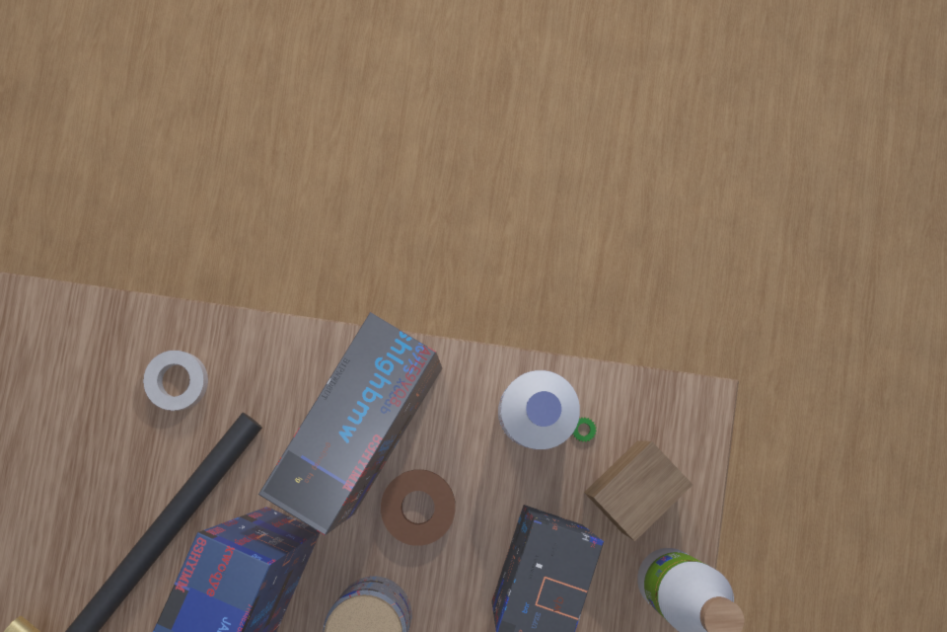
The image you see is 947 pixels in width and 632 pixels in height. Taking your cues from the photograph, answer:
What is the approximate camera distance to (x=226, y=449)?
1.046 meters

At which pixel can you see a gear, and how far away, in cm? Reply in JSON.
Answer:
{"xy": [589, 434], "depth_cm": 106.6}

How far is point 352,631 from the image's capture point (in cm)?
93.7

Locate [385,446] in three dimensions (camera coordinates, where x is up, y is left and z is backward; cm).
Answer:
(-11.0, 7.4, -92.3)

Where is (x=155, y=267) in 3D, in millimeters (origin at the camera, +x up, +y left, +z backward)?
(80, 523, -1807)

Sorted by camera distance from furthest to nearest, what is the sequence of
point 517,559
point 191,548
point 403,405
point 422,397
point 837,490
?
point 837,490, point 422,397, point 517,559, point 403,405, point 191,548

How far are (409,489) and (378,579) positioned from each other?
0.289ft

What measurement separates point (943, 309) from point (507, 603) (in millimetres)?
1206

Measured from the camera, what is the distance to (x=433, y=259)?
1.811m

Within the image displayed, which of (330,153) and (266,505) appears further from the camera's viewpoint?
(330,153)

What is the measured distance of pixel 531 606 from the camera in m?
0.891

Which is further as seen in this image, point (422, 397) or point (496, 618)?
point (422, 397)

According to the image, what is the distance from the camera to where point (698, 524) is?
1066 millimetres

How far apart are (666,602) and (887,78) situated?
124.8 centimetres

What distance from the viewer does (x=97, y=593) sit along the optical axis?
103.6 centimetres

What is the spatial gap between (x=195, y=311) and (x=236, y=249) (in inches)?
29.26

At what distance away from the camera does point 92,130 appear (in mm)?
1831

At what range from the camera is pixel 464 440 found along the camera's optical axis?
1.073 metres
